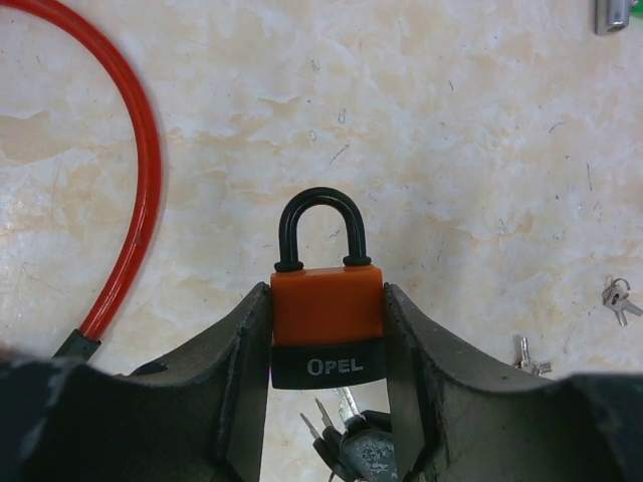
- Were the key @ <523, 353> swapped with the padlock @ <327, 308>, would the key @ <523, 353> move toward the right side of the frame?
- No.
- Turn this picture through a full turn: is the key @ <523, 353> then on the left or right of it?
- Right.
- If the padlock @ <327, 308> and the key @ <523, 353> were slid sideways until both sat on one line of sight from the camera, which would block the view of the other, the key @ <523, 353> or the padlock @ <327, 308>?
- The padlock.
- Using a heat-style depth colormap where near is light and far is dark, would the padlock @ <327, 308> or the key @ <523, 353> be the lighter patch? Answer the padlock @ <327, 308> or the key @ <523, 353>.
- The padlock.
